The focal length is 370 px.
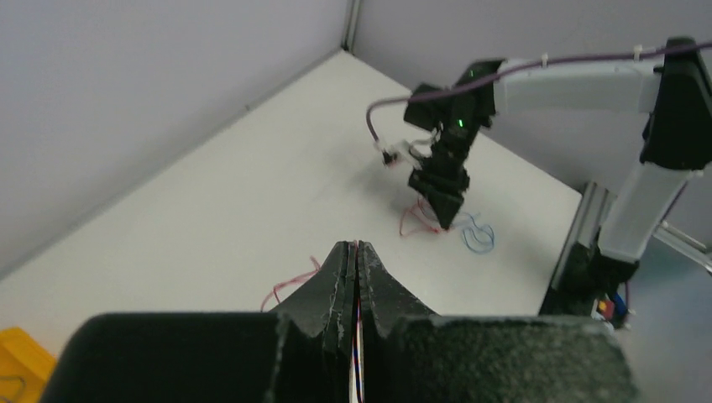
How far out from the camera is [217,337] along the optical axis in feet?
0.099

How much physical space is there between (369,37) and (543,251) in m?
0.692

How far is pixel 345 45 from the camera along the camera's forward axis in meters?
1.007

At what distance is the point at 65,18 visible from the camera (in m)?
0.439

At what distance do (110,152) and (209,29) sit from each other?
268mm

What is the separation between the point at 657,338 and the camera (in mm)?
678

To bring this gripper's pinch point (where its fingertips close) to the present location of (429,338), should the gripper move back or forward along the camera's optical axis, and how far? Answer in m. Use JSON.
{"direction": "back", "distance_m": 0.119}

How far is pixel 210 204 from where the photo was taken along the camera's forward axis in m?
0.649

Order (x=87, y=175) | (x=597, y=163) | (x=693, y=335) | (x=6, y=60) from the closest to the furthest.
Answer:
(x=6, y=60) → (x=87, y=175) → (x=693, y=335) → (x=597, y=163)

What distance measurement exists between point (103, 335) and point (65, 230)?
706mm

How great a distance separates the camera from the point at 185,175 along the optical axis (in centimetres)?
67.3

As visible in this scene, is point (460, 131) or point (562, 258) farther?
point (562, 258)

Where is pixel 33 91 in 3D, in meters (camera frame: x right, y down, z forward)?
(-0.417, -0.149, 0.454)

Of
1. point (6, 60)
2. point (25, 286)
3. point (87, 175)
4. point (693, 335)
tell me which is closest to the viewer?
point (6, 60)

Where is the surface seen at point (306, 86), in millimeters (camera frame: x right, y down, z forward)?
(-128, -299, 878)

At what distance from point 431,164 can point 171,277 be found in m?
0.458

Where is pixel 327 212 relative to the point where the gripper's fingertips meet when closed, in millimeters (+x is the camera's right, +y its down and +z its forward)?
(-58, -9, 540)

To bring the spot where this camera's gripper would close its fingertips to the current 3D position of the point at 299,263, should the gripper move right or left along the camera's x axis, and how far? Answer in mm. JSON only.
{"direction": "left", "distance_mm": 102}

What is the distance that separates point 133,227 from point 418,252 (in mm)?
499

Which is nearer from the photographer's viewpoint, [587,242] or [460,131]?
[460,131]

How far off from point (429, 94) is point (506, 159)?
40.6cm

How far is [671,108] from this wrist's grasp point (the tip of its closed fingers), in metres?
0.447

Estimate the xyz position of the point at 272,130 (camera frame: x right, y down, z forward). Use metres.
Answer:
(-0.188, -0.167, 0.777)

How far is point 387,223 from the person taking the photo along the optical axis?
70.2cm

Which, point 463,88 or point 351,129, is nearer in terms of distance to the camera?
point 463,88

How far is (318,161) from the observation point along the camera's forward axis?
2.467 feet

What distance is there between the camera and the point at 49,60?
0.450m
